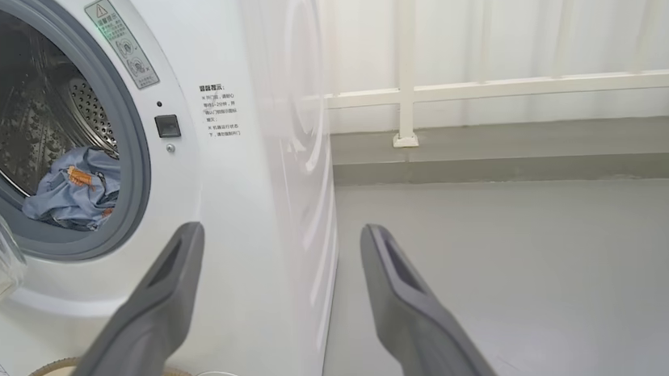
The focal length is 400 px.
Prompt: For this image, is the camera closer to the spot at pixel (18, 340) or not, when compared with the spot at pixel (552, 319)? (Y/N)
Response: Y.

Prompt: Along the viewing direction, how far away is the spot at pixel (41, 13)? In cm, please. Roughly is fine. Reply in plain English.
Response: The image puts the spot at pixel (41, 13) at a depth of 32 centimeters.

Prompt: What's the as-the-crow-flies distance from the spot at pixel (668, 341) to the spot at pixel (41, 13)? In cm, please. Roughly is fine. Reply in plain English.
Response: As the crow flies, the spot at pixel (668, 341) to the spot at pixel (41, 13) is 96 centimeters.

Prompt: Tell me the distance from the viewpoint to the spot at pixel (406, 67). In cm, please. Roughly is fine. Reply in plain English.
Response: The depth at the spot at pixel (406, 67) is 122 centimeters.

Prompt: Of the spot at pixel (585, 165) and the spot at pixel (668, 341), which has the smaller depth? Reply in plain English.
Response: In the comparison between the spot at pixel (585, 165) and the spot at pixel (668, 341), the closer to the camera is the spot at pixel (668, 341).

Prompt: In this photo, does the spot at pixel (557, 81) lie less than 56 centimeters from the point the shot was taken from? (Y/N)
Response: N.

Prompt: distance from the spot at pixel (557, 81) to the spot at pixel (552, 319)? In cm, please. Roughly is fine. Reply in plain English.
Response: A string stretched from the spot at pixel (557, 81) to the spot at pixel (552, 319) would measure 75 centimeters.

